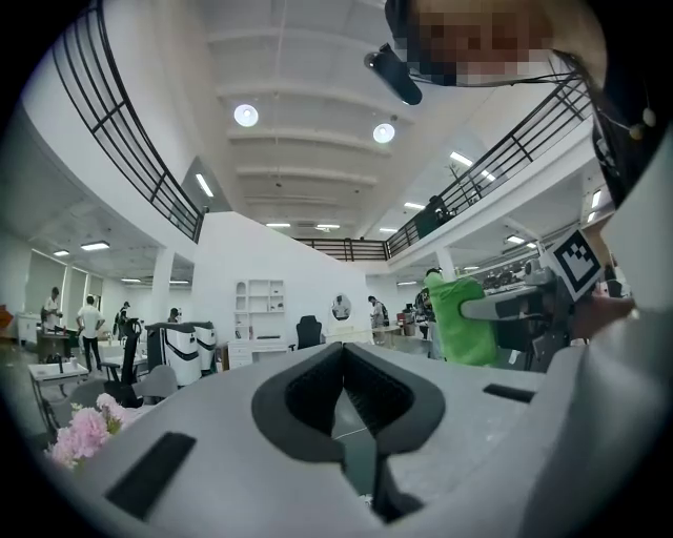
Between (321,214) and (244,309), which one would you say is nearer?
(244,309)

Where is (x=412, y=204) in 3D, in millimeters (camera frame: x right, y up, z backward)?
(3332, 2820, -6493)

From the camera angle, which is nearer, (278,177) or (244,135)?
(244,135)

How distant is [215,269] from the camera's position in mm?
2799

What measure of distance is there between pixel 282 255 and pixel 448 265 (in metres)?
3.796

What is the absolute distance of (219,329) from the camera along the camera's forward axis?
2.485 m

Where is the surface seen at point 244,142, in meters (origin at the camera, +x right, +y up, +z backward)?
(-2.933, 3.890, -3.748)

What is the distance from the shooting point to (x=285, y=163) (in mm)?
4811

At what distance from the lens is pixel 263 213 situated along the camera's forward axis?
687.0 cm

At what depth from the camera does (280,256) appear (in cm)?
327.5

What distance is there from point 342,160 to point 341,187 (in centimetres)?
123.3

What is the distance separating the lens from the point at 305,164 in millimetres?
4972

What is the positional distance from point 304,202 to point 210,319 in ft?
18.721

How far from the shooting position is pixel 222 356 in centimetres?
201.7

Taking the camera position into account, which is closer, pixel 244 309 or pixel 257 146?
pixel 244 309

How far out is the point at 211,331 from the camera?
2.309 meters

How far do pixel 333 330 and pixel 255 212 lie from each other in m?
6.480
